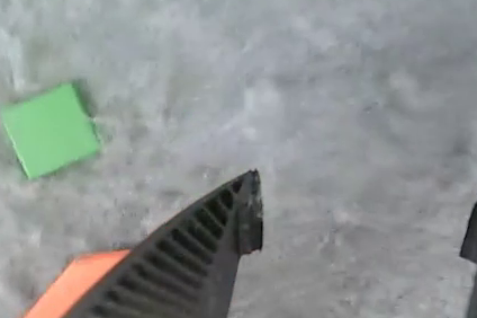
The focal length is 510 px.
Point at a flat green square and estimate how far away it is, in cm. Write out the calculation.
Pixel: (50, 130)
Endpoints: (36, 94), (66, 166)
Apparent size = sqrt((66 - 36)^2 + (166 - 94)^2) = 78 px
True size ≈ 3.8 cm
Depth = focal length * true size / apparent size = 510 * 3.8 / 78 = 24.8 cm
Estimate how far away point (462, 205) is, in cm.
30.8
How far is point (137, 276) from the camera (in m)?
0.092
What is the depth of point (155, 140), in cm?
26.3
